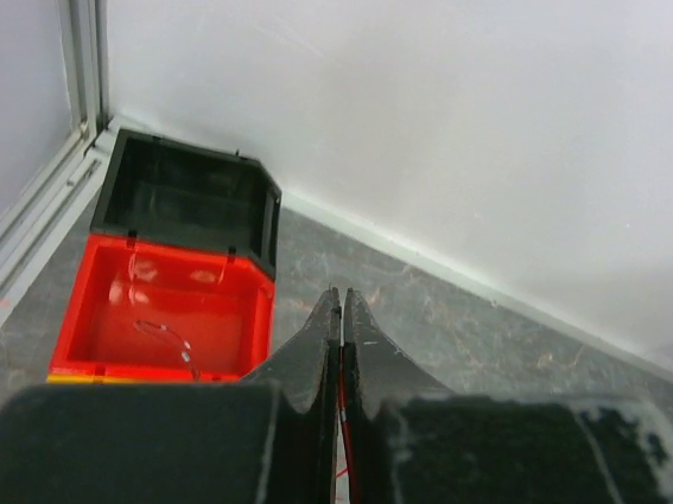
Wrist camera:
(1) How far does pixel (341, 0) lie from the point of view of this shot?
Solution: Roughly 390 millimetres
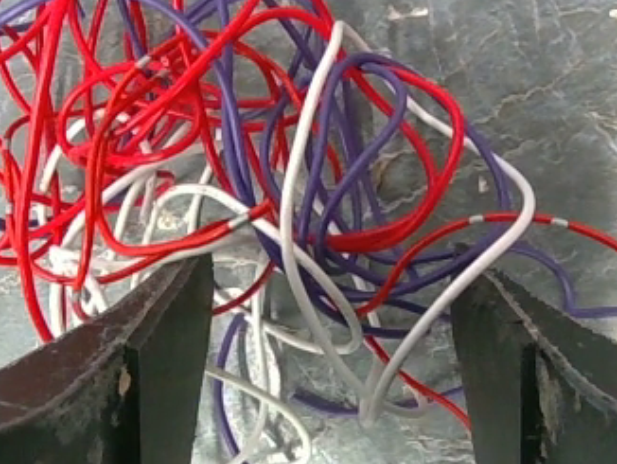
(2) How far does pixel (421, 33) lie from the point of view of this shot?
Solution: Roughly 160 millimetres
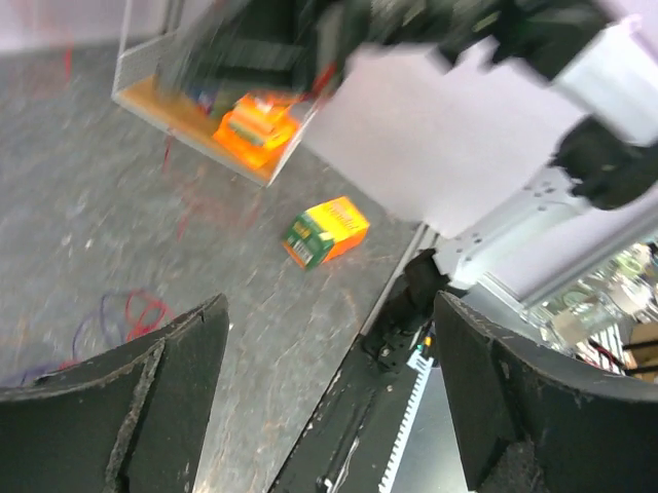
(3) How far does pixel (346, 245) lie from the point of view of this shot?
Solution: Roughly 688 millimetres
